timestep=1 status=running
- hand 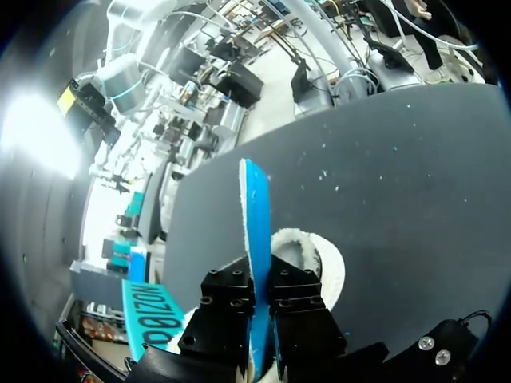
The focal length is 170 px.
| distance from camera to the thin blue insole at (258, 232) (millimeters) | 87 |
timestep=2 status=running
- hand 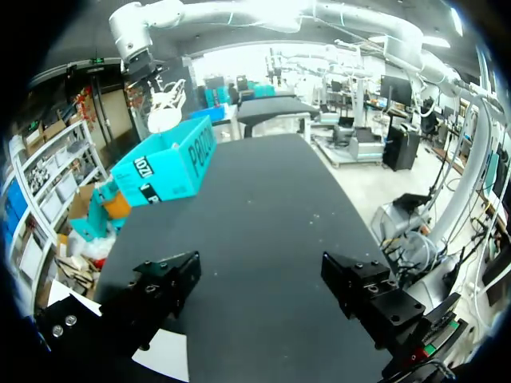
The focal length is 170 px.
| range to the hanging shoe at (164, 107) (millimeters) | 357 |
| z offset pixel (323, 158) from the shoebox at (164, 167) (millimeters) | 1600 |
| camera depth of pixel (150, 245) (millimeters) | 340 |
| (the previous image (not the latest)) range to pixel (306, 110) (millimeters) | 825 |
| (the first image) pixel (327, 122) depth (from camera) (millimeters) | 196 |
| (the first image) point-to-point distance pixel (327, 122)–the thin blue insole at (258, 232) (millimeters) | 183 |
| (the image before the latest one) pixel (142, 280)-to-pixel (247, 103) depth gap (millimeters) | 984 |
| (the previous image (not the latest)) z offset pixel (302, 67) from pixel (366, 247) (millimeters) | 661 |
